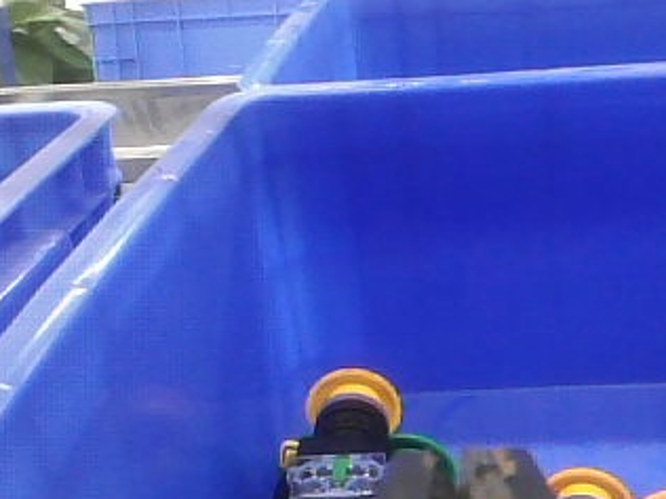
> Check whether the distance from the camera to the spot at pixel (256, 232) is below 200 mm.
No
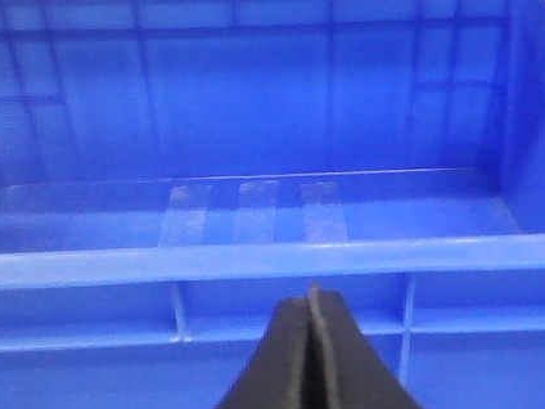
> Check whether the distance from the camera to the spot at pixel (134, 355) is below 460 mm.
Yes
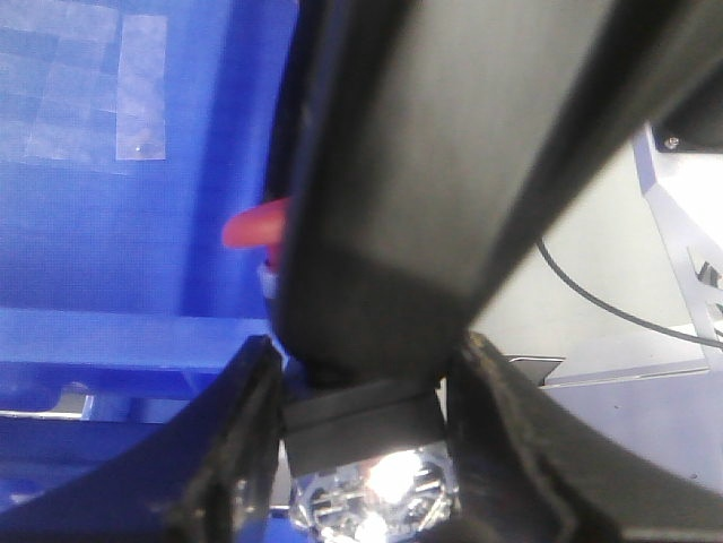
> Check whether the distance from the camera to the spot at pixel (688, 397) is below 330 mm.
No
